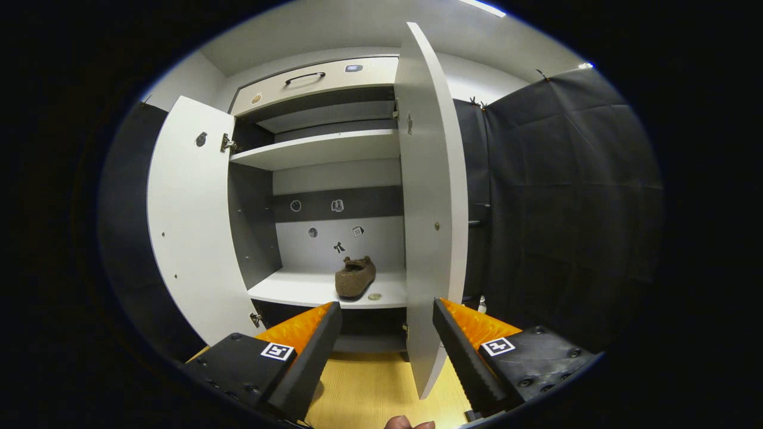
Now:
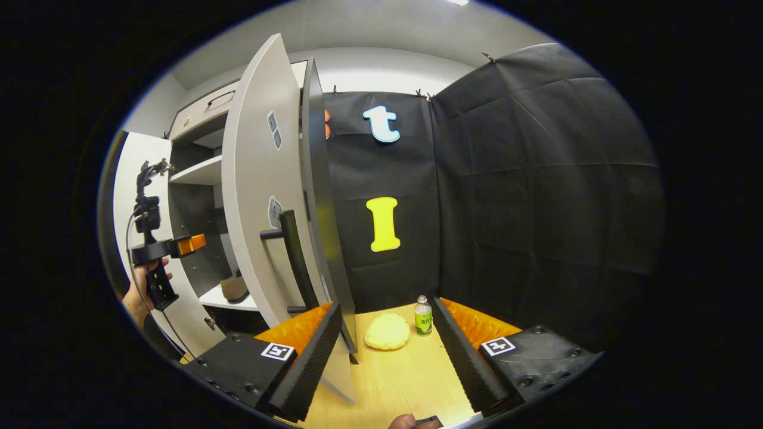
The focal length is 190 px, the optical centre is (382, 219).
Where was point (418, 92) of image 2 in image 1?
[473, 99]
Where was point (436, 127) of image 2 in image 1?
[490, 136]
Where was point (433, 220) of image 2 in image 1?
[483, 226]
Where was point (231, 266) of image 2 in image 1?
[284, 257]
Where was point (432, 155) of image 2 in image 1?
[486, 163]
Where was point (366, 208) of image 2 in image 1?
hidden
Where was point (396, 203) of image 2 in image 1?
hidden
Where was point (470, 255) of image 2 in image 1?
[515, 262]
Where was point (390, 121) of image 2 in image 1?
hidden
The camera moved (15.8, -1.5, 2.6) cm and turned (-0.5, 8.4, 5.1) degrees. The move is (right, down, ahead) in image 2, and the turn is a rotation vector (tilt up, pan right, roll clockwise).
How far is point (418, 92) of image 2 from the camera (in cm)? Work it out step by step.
Match in image 1: (473, 99)
Lens distortion: too large to triangulate
Estimated depth ≈ 105.7 cm
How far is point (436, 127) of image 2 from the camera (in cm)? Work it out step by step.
Match in image 1: (490, 136)
Lens distortion: too large to triangulate
Estimated depth ≈ 104.6 cm
